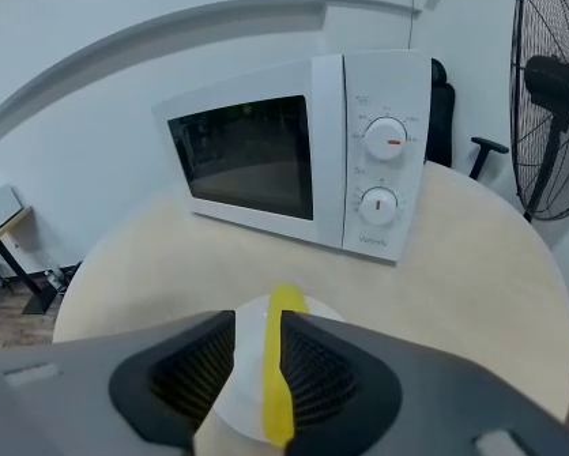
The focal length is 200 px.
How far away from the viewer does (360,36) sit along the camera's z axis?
884 mm

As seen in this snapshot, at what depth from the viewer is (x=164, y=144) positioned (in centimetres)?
35.6

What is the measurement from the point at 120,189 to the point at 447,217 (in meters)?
1.636

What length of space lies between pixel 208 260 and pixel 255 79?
0.277m

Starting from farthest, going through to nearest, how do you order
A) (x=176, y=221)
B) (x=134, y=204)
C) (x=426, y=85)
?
(x=134, y=204), (x=176, y=221), (x=426, y=85)

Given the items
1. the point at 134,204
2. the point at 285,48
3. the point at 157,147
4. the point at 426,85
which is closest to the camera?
the point at 426,85

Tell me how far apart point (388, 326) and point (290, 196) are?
8.11 inches

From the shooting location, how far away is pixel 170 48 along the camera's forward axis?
0.780 meters

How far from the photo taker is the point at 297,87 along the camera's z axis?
0.195 meters

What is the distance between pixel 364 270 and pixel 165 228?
0.413 metres

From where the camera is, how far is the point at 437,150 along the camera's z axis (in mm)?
1077

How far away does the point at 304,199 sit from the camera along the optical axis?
285 millimetres

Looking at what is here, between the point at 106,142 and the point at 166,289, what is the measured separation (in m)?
1.293

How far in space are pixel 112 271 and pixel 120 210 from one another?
1.234 m

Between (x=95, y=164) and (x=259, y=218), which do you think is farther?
(x=95, y=164)

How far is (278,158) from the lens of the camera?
267 mm

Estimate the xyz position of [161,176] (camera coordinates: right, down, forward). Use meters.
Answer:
(-0.790, -0.330, 1.157)

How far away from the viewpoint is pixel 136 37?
2.240ft

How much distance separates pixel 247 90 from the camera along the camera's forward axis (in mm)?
218

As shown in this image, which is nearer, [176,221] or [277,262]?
[277,262]

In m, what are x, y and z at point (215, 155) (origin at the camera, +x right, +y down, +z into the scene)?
(-0.112, -0.119, 0.314)

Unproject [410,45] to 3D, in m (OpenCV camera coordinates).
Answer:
(0.836, -1.124, 0.931)

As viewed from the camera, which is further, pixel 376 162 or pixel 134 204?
pixel 134 204
